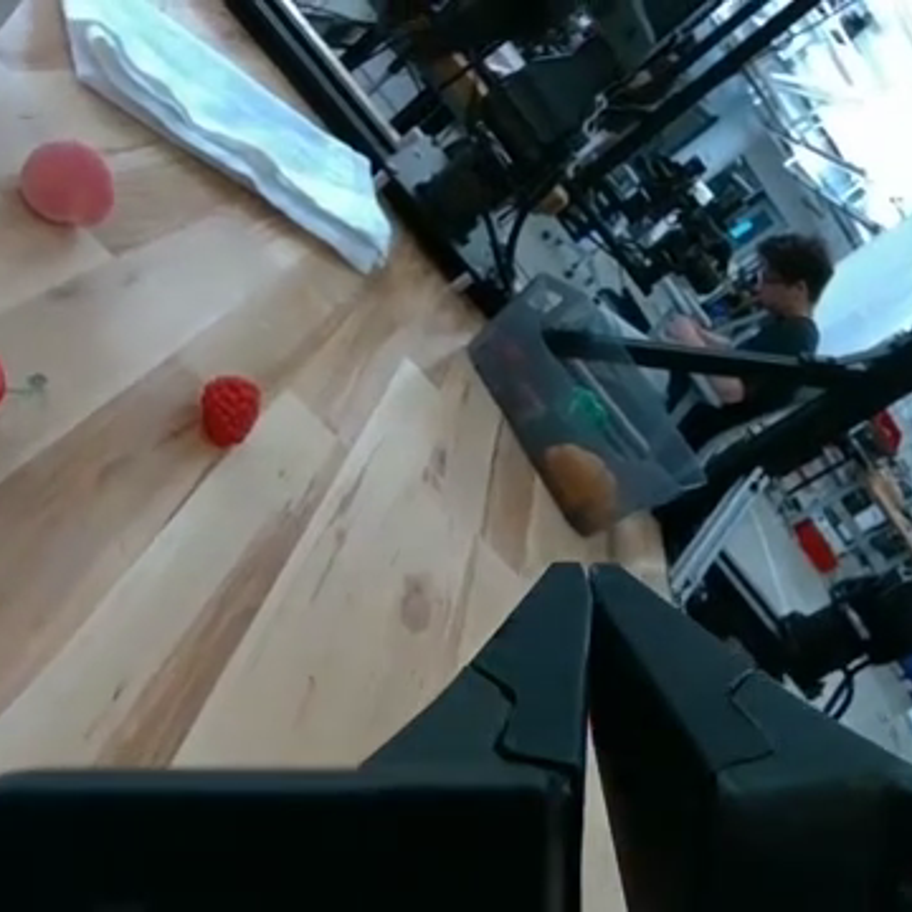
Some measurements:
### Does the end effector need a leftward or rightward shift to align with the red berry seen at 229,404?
The red berry seen at 229,404 is positioned to the gripper's left.

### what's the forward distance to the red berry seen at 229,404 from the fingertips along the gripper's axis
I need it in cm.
The along-axis distance from the fingertips to the red berry seen at 229,404 works out to 22 centimetres.

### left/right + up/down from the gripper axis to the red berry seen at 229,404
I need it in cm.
The in-plane displacement from the gripper axis to the red berry seen at 229,404 amounts to 13 centimetres left and 3 centimetres down.

